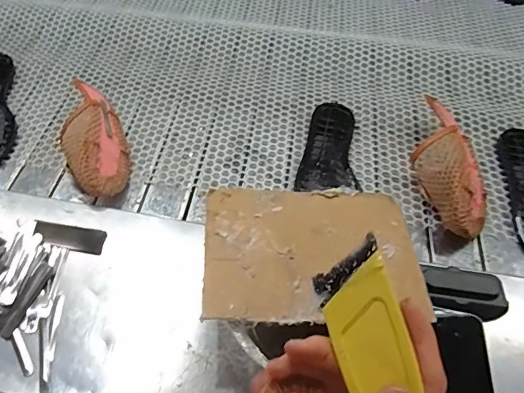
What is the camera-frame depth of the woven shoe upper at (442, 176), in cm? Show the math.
Edges: (425, 95), (473, 239)
True span across the view ≈ 21.0 cm
Apparent span = √((473 - 425)² + (239 - 95)²) = 152 px
Focal length ≈ 430 px
Depth = focal length · true span / apparent span = 430 · 21.0 / 152 = 59.4 cm
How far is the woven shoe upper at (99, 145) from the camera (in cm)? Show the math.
Edges: (73, 80), (114, 197)
True span across the view ≈ 18.1 cm
Apparent span = √((114 - 73)² + (197 - 80)²) = 124 px
Depth = focal length · true span / apparent span = 430 · 18.1 / 124 = 62.8 cm
